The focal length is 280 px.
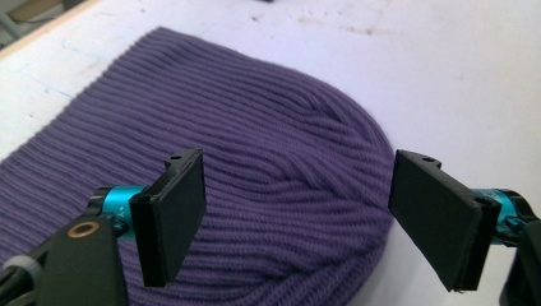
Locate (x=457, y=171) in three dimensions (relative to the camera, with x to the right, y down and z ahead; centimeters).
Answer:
(11.2, 1.1, 16.5)

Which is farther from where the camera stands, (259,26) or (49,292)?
(259,26)

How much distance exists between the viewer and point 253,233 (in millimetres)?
145

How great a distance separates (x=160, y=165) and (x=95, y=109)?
8.8 centimetres

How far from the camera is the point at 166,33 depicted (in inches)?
10.37

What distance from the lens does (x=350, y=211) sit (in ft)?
0.479

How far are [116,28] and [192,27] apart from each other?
0.100 meters

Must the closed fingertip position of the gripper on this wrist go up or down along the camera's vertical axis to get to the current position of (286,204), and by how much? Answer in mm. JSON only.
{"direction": "down", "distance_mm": 21}

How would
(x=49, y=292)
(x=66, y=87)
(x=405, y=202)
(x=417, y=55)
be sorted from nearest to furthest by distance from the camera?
(x=49, y=292)
(x=405, y=202)
(x=417, y=55)
(x=66, y=87)

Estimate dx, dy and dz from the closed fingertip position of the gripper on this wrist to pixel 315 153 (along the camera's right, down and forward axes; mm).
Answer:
(17, -7, 53)

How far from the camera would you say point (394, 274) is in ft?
0.452

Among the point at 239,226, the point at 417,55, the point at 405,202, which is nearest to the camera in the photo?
the point at 405,202

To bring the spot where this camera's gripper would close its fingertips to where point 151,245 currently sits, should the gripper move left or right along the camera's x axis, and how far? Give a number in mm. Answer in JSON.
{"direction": "left", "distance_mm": 39}

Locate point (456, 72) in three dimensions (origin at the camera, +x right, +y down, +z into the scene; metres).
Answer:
(0.142, -0.062, 0.210)

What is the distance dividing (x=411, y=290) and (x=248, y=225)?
0.284 feet

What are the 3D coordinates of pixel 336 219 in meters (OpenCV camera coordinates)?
(0.034, 0.035, 0.144)

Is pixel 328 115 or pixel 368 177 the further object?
pixel 328 115

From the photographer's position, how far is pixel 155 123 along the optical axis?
7.76 inches

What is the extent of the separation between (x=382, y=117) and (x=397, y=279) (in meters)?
0.107

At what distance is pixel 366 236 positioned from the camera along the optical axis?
0.138 metres

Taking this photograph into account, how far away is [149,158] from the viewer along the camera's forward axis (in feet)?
0.599

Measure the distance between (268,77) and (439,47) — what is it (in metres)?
0.147

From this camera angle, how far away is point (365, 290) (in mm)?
135

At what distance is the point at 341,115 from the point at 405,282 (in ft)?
0.329

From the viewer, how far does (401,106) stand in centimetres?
19.9

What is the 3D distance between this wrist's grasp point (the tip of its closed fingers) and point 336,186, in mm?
47
